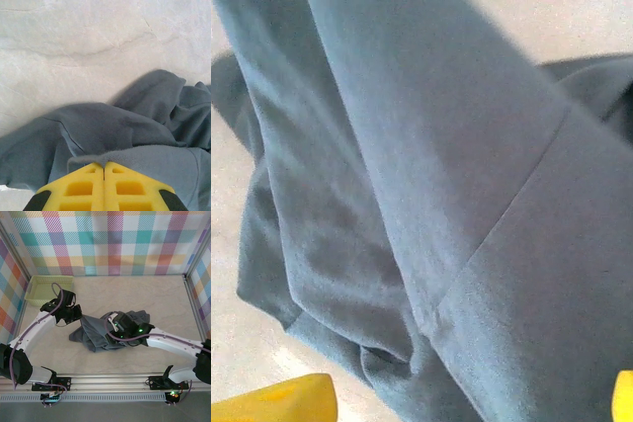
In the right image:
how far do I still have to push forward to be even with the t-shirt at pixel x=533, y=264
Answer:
0.05 metres
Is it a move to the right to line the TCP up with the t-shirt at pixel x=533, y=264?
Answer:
yes
